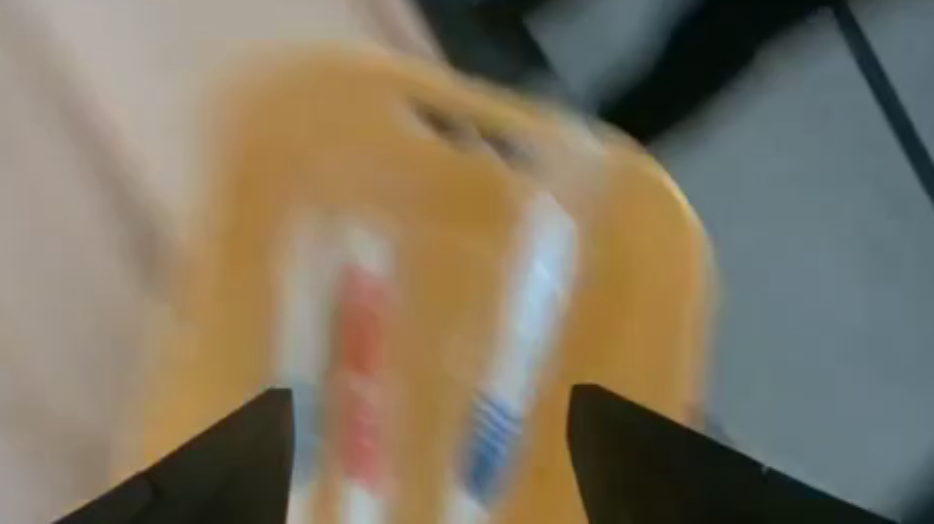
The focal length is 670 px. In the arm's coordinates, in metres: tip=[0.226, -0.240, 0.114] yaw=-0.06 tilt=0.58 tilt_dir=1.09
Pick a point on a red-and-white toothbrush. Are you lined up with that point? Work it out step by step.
Red-and-white toothbrush: at (358, 391)
Where the gripper would land: (320, 400)
Gap right in the picture ≈ 0.013 m
Gap up in the picture ≈ 0.003 m
Picture right, in the arm's axes = (cos(yaw), sin(yaw)) = (cos(-0.06), sin(-0.06)) = (0.998, -0.060)
Picture up, in the arm's axes = (-sin(yaw), cos(yaw)) = (0.060, 0.998)
Move = gap right × picture right + gap up × picture up = 0.013 × (0.998, -0.060) + 0.003 × (0.060, 0.998) = (0.013, 0.002) m
Goal = tip + move = (0.226, -0.240) + (0.013, 0.002) = (0.239, -0.238) m
Distance to move = √(0.013² + 0.002²) = 0.013 m
Lined up (within 0.02 m)? 0.013 < 0.02, so yes
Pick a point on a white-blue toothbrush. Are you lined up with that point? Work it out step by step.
White-blue toothbrush: at (509, 391)
Where the gripper would land: (320, 400)
Gap right in the picture ≈ 0.057 m
Gap up in the picture ≈ 0.002 m
Picture right, in the arm's axes = (cos(yaw), sin(yaw)) = (cos(-0.06), sin(-0.06)) = (0.998, -0.060)
Picture up, in the arm's axes = (-sin(yaw), cos(yaw)) = (0.060, 0.998)
Move = gap right × picture right + gap up × picture up = 0.057 × (0.998, -0.060) + 0.002 × (0.060, 0.998) = (0.057, -0.001) m
Goal = tip + move = (0.226, -0.240) + (0.057, -0.001) = (0.283, -0.241) m
Distance to move = √(0.057² + (-0.001)²) = 0.057 m
Lined up (within 0.02 m)? 0.057 ≥ 0.02, so no
